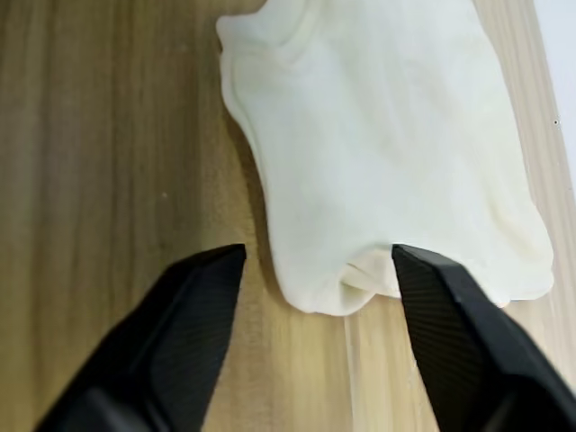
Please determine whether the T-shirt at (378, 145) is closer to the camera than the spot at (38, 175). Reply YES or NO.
NO.
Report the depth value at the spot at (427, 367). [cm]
7.3
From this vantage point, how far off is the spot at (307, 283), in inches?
4.3
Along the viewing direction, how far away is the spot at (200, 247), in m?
0.099
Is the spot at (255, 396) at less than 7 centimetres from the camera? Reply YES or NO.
NO.
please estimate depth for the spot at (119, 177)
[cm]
8.9
